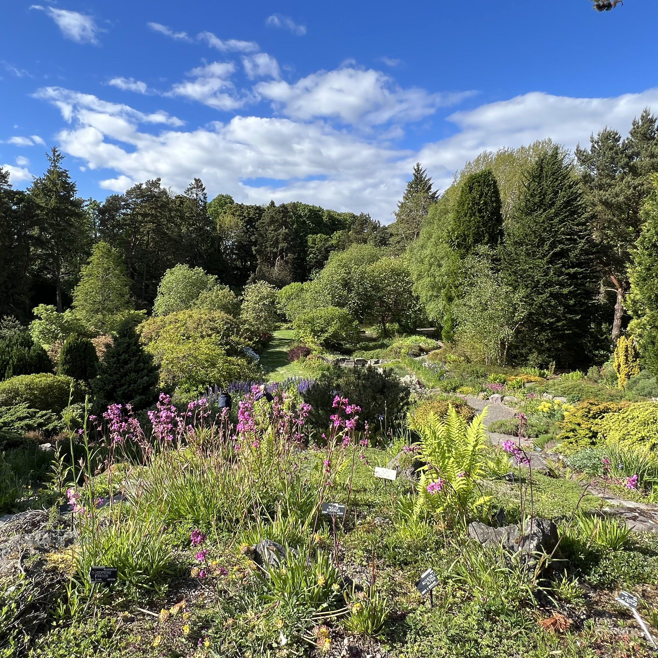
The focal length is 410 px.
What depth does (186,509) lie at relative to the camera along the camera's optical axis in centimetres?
253

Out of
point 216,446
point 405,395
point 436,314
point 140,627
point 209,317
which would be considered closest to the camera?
point 140,627

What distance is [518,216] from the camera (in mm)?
12162

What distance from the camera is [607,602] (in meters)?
2.06

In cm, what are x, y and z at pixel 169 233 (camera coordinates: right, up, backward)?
(-961, 575, -2375)

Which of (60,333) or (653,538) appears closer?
(653,538)

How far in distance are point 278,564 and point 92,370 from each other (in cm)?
786

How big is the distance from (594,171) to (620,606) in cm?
2040

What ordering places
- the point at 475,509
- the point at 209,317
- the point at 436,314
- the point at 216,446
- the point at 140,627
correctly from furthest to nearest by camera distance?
the point at 436,314
the point at 209,317
the point at 216,446
the point at 475,509
the point at 140,627

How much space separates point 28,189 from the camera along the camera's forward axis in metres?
20.0

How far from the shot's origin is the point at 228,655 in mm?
1607

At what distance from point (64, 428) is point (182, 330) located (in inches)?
219

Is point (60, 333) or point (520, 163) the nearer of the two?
point (60, 333)

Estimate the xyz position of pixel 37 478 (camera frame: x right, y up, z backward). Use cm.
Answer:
(-307, -156, -421)

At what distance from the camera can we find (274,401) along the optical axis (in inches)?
135

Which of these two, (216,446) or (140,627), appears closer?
(140,627)

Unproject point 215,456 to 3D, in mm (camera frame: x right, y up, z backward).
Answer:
(-797, -870, -2862)

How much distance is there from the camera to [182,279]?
16149 mm

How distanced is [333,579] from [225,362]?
741 centimetres

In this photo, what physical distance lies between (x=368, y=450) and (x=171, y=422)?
7.39 feet

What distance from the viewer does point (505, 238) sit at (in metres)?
12.6

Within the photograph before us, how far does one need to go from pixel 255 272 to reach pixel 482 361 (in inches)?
705

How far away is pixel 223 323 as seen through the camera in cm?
1219
